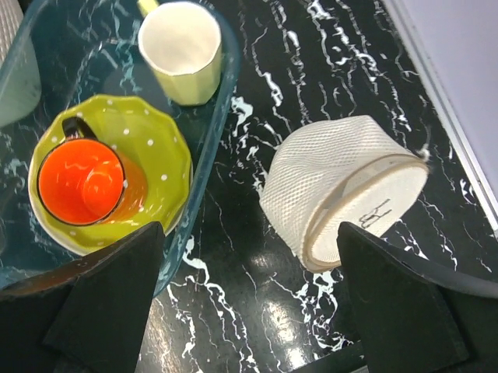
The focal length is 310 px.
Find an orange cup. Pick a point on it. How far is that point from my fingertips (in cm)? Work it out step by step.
Where the fingertips would meet: pixel (248, 229), depth ≈ 14.9 cm
Orange cup: pixel (89, 184), depth ≈ 32.7 cm
Ahead = object depth - fingertip depth = 32.7 - 14.9 = 17.8 cm
Right of the fingertips ≈ -17.4 cm
Down from the fingertips ≈ -2.5 cm
Distance = sqrt(ahead^2 + right^2 + down^2) = sqrt(17.8^2 + (-17.4)^2 + (-2.5)^2) = 25.0 cm
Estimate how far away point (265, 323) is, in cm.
39.2
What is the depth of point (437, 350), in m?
0.070
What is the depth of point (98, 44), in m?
0.426
